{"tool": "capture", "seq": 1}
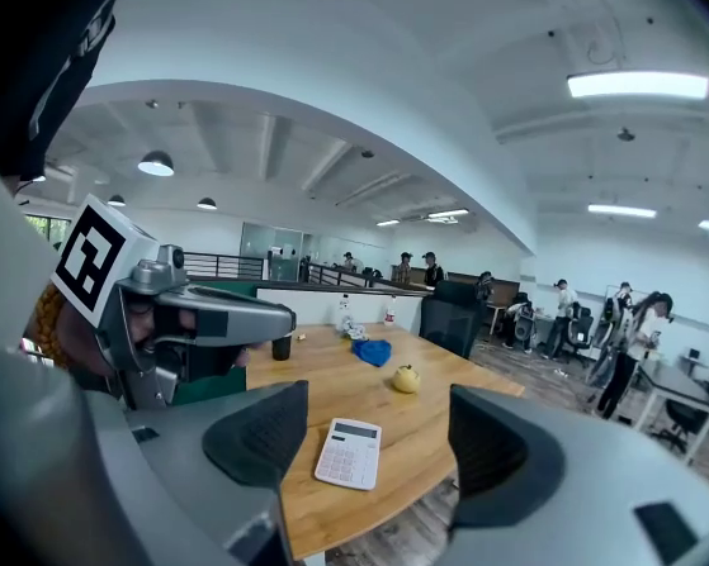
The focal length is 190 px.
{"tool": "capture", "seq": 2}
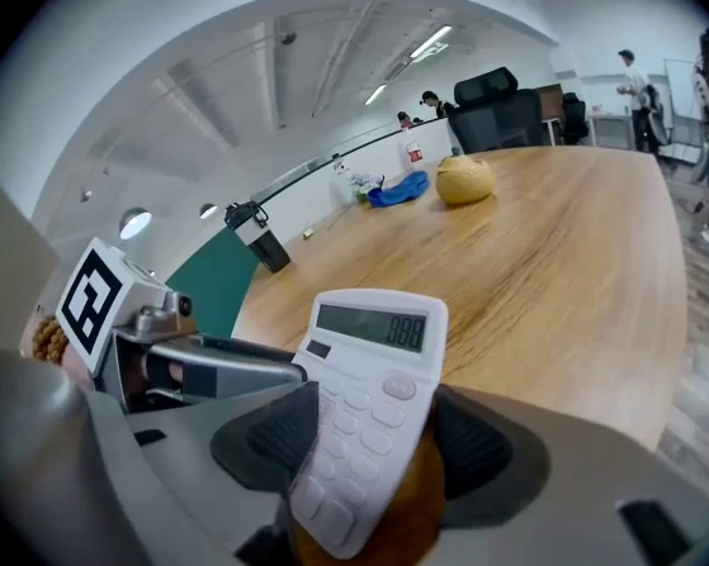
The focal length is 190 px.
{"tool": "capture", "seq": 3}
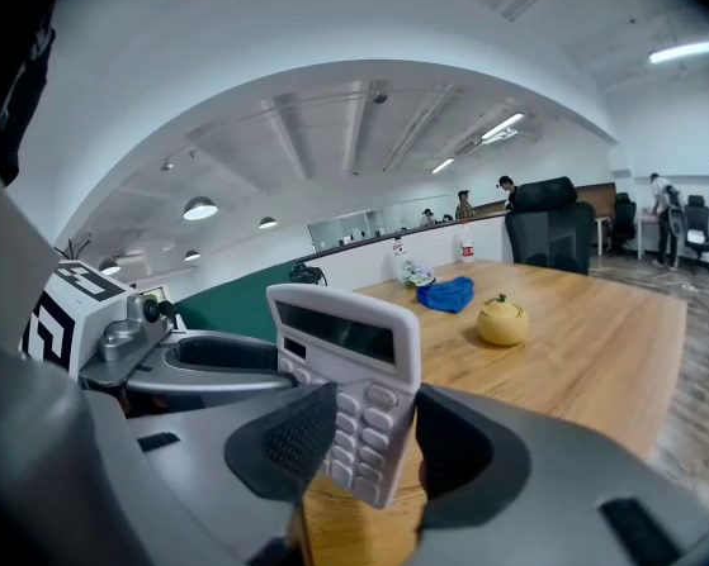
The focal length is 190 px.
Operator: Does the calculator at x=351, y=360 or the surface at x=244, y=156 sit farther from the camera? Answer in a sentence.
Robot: Seen from the camera, of the calculator at x=351, y=360 and the surface at x=244, y=156 the further one is the surface at x=244, y=156.
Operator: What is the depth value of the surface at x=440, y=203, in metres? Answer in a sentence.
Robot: The scene depth at the surface at x=440, y=203 is 5.62 meters.
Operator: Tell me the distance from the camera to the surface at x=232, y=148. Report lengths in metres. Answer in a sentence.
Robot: The distance from the camera to the surface at x=232, y=148 is 2.96 meters.
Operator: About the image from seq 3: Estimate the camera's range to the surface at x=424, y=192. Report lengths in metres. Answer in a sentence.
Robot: Seen from the camera, the surface at x=424, y=192 lies at a depth of 5.64 meters.
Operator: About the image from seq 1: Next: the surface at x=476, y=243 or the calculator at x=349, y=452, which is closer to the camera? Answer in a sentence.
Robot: Comparing the surface at x=476, y=243 with the calculator at x=349, y=452, the nearer to the camera is the calculator at x=349, y=452.
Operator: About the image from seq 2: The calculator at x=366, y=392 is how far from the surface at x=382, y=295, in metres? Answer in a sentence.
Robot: The segment joining the surface at x=382, y=295 and the calculator at x=366, y=392 has a length of 0.05 meters.
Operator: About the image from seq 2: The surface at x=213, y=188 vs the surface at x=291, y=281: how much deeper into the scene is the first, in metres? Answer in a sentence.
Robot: Measured from the camera, the surface at x=213, y=188 sits behind the surface at x=291, y=281 by 4.06 meters.
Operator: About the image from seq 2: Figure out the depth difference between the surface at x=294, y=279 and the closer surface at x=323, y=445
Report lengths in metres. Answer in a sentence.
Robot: Along the optical axis, the surface at x=294, y=279 lies beyond the surface at x=323, y=445 by 0.32 meters.
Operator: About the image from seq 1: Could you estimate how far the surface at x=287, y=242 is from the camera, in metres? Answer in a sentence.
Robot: The distance from the camera to the surface at x=287, y=242 is 5.92 meters.
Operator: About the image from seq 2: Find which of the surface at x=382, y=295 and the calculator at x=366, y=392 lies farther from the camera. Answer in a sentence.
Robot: Of the surface at x=382, y=295 and the calculator at x=366, y=392, the one sitting further away is the surface at x=382, y=295.
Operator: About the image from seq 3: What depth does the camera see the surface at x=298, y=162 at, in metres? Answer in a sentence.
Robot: In camera coordinates, the surface at x=298, y=162 has a depth of 4.39 meters.
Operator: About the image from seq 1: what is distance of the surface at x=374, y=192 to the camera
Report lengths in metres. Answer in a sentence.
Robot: Relative to the camera, the surface at x=374, y=192 sits at a depth of 4.98 meters.
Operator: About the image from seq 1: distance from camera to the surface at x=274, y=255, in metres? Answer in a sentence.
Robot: From the lens, the surface at x=274, y=255 is about 5.83 meters away.
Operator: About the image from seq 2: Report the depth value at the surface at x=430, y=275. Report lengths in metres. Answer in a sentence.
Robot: Measured from the camera, the surface at x=430, y=275 is 0.18 meters away.
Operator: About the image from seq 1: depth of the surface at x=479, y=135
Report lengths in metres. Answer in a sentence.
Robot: The surface at x=479, y=135 lies at roughly 1.73 meters from the camera.
